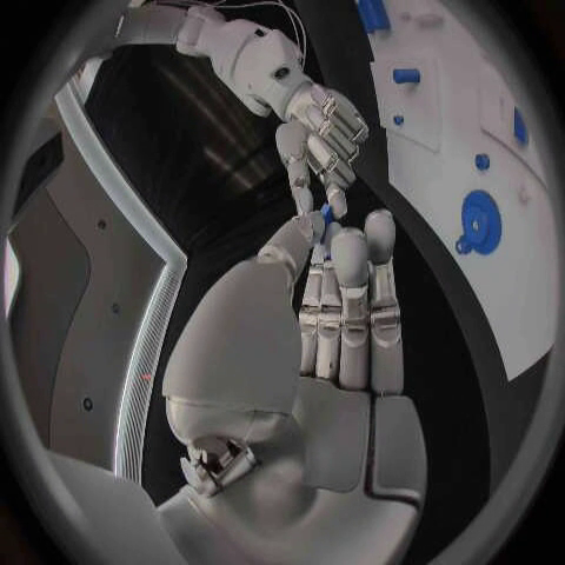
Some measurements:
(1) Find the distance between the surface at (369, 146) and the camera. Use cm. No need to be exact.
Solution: 34 centimeters.
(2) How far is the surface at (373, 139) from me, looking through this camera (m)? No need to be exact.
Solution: 0.30 meters.
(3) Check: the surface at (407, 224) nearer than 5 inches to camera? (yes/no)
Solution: No.
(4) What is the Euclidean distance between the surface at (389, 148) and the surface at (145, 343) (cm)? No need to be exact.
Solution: 170 centimeters.
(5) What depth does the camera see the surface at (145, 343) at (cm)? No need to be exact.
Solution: 100 centimeters.
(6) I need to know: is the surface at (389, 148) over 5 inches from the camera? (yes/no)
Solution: Yes.
